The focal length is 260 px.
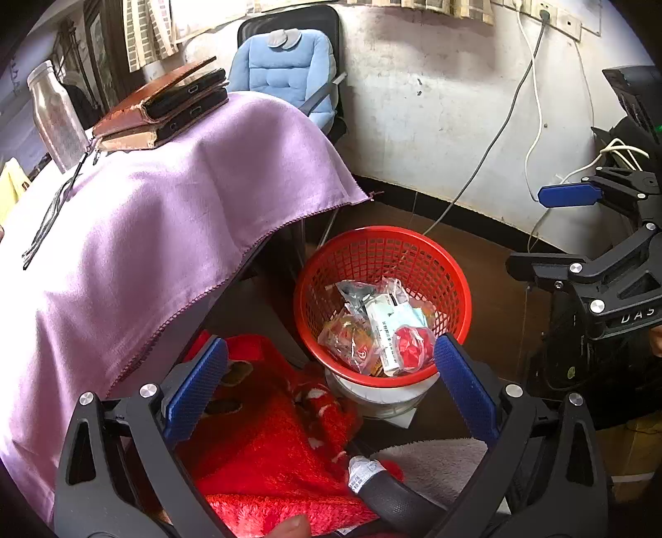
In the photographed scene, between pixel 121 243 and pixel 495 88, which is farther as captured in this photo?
pixel 495 88

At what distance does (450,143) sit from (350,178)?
71.5 centimetres

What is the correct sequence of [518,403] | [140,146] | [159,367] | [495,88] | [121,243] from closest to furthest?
1. [518,403]
2. [121,243]
3. [140,146]
4. [159,367]
5. [495,88]

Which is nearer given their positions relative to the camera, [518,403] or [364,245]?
[518,403]

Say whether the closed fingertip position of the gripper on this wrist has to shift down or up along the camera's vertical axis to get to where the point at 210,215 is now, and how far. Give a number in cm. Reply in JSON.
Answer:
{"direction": "up", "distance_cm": 6.5}

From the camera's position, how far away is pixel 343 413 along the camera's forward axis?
34.4cm

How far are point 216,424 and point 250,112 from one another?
1.093 ft

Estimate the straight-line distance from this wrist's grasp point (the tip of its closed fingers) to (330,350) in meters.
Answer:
0.182

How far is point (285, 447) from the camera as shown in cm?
20.6

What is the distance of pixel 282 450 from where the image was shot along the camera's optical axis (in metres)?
0.202

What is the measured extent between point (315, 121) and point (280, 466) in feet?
2.585

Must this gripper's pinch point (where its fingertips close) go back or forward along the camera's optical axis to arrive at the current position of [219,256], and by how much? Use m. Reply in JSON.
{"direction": "forward", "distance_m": 0.020}

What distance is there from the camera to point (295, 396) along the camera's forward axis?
0.424 meters

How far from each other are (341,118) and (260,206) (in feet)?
2.792

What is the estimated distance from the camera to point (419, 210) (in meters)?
1.104

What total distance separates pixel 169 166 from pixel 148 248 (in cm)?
5.0

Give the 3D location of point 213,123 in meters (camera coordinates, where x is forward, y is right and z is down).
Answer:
(0.143, -0.083, -0.098)

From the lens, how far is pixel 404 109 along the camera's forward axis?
767 mm

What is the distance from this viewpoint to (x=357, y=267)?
1.235 ft

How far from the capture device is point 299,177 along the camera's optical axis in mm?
203

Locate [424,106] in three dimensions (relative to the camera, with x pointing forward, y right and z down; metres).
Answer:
(0.723, 0.322, -0.553)

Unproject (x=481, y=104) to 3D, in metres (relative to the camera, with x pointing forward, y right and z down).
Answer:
(0.607, 0.489, -0.527)

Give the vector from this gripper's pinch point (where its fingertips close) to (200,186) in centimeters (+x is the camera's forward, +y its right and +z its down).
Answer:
(0.4, -7.9, -8.2)

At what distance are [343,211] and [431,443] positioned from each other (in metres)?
1.034

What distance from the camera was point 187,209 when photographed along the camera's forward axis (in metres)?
0.132

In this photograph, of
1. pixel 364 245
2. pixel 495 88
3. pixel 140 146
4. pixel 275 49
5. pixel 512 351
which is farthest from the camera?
pixel 512 351
